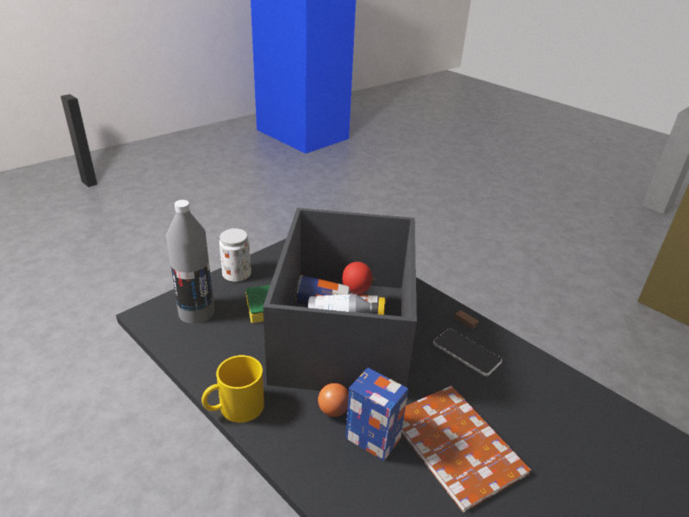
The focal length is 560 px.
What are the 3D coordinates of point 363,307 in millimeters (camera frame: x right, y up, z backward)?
(40, -104, -1187)

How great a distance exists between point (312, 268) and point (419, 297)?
0.300m

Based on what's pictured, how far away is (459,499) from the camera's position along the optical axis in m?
0.990

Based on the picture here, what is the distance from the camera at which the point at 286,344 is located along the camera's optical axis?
1.135 metres

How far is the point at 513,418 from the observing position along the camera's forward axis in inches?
45.83

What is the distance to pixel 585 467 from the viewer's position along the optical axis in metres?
1.073

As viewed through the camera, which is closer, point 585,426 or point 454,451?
point 454,451

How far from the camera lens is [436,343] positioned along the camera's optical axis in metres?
1.331

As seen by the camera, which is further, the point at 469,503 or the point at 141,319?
the point at 141,319

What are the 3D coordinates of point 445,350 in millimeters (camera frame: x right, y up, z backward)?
(239, -217, -1314)

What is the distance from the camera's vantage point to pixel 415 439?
1093 millimetres

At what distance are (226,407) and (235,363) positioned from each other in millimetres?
89

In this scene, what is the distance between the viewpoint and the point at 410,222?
1385 mm

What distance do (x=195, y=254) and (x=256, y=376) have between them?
0.313 m

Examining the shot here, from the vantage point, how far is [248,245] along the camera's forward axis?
1473 millimetres

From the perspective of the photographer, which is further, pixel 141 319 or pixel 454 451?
pixel 141 319

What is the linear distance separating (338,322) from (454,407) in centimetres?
31.4
